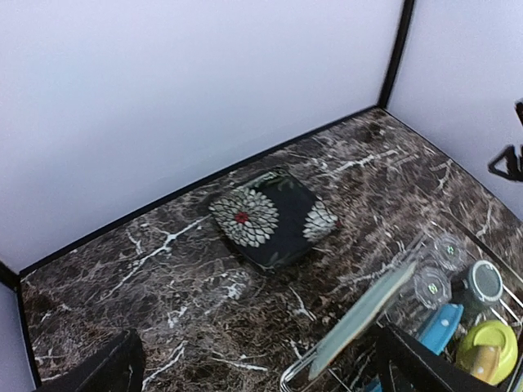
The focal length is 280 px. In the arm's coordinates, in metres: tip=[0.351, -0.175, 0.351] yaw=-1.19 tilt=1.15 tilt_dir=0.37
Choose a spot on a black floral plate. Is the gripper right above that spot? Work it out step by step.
Black floral plate: pixel (271, 216)
Going straight down, the gripper lands at: (256, 388)
Offset right in the picture: about 0.032 m
Offset up in the picture: about 0.310 m
Picture right, in the arm's axes = (cos(yaw), sin(yaw)) = (cos(-1.19), sin(-1.19)) = (0.372, -0.928)
Picture up, in the arm's axes = (-sin(yaw), cos(yaw)) = (0.928, 0.372)
Move = offset right * picture right + offset up * picture up = 0.032 * (0.372, -0.928) + 0.310 * (0.928, 0.372) = (0.300, 0.086) m
New position = tip + move = (0.351, -0.175) + (0.300, 0.086) = (0.651, -0.089) m
Length of the move = sqrt(0.300^2 + 0.086^2) = 0.312 m
Lined up (within 0.02 m)? 0.312 >= 0.02, so no
